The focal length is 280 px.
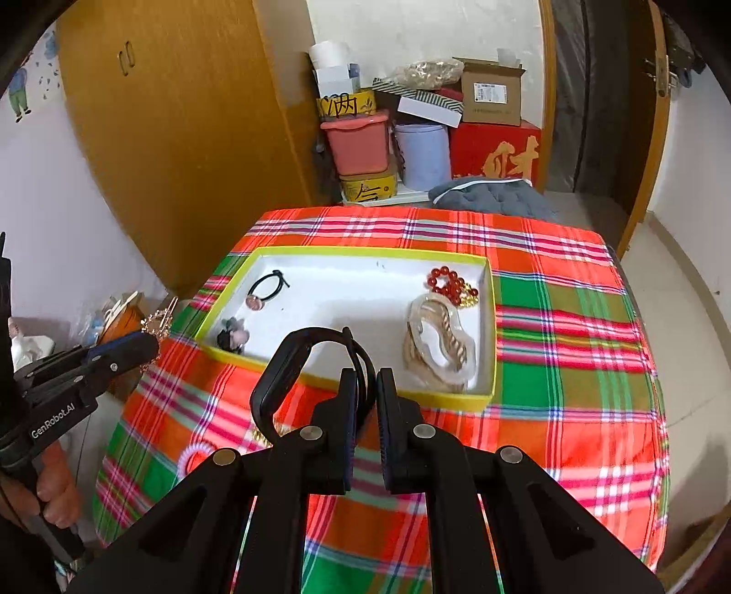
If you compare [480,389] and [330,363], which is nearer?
[480,389]

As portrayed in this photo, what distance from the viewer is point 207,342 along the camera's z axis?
0.264 metres

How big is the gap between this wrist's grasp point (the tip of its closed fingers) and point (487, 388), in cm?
11.2

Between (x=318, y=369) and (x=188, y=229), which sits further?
(x=188, y=229)

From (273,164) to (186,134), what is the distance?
28.5cm

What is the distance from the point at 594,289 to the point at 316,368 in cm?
32.5

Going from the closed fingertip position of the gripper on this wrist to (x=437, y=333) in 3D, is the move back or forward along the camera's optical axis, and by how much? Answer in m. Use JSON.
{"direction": "forward", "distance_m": 0.097}

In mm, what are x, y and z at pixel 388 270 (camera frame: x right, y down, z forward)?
(28, -41, 312)

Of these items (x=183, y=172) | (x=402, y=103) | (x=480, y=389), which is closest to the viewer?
(x=480, y=389)

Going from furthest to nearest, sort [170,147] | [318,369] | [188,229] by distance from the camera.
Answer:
1. [188,229]
2. [170,147]
3. [318,369]

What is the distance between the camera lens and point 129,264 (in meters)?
0.859

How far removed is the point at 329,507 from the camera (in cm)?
16.8

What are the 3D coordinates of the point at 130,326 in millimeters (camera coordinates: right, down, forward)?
(-753, 61, 678)

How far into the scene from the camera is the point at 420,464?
69 millimetres

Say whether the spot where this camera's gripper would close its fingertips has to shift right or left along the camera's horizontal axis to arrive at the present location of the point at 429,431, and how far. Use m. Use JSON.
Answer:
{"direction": "right", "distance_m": 0.019}

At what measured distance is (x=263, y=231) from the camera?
42.9 cm

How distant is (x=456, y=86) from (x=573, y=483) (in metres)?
1.091

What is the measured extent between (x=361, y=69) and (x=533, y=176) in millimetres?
815

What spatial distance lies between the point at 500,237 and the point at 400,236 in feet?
0.438

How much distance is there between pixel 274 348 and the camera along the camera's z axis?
0.886 ft

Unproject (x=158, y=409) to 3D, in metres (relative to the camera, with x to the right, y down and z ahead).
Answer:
(-0.230, 0.114, 0.238)

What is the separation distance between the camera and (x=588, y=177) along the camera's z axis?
1200 mm

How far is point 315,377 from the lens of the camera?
21.3 centimetres

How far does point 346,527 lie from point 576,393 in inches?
8.54

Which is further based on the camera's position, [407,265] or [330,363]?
[407,265]

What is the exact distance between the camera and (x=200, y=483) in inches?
2.10

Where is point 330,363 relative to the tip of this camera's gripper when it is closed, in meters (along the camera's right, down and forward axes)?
(-0.031, 0.015, 0.121)
